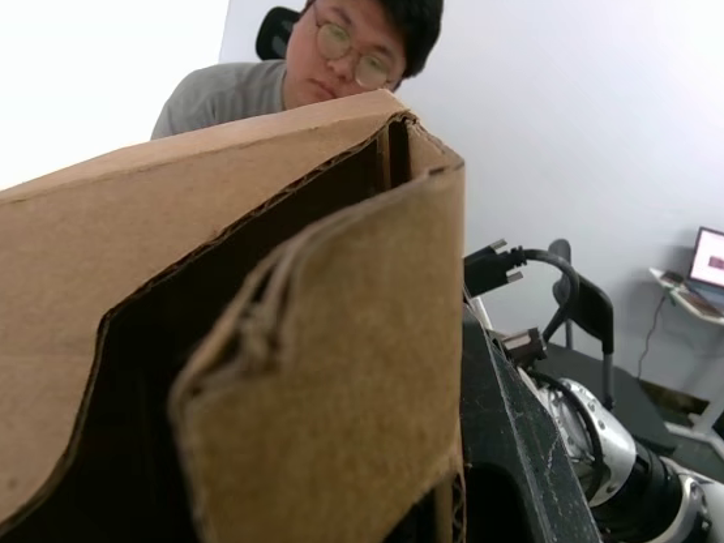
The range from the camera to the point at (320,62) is 75.6 centimetres.
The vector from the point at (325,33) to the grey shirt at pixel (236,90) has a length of 19.9 centimetres.
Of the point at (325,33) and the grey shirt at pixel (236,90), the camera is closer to the point at (325,33).
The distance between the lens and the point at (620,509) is 31.2 centimetres.
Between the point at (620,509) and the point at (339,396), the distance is 33.2 centimetres.
